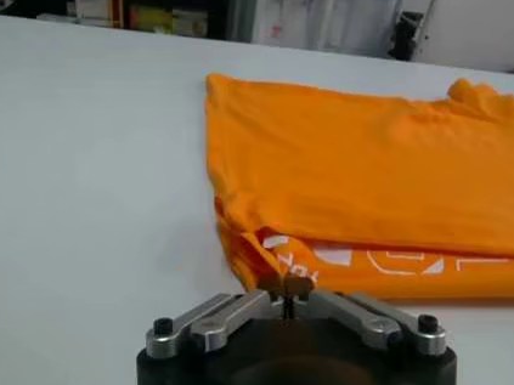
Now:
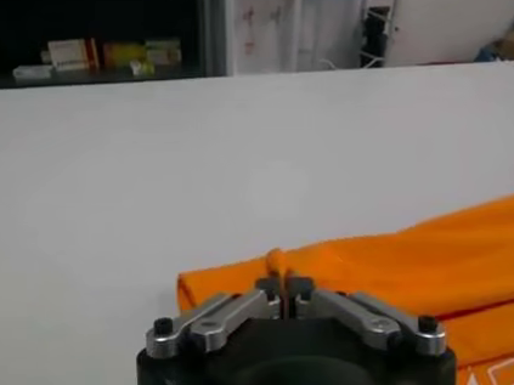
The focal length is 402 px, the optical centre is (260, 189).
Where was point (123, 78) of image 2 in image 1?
hidden
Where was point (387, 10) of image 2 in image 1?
[419, 16]
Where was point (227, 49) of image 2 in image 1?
[255, 29]
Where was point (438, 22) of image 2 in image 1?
[469, 38]
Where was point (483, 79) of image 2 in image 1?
[512, 90]
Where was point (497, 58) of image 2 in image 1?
out of view
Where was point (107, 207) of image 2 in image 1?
[115, 143]
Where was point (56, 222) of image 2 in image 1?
[60, 149]
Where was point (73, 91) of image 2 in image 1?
[96, 32]
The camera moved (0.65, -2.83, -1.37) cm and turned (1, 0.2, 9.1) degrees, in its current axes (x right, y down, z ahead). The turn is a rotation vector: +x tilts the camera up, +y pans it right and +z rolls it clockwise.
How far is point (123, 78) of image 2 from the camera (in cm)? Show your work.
In image 1: hidden, so can't triangulate
Estimated depth ≈ 152.6 cm
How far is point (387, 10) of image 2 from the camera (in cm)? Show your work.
In image 1: (419, 16)
Lens distortion: small
Corrected for the turn = (419, 16) rotated by (-1, -0.2, -9.1) degrees = (388, 2)
Shift in y = 2 − 10 = -8 px, too small to triangulate
Estimated depth ≈ 180.9 cm
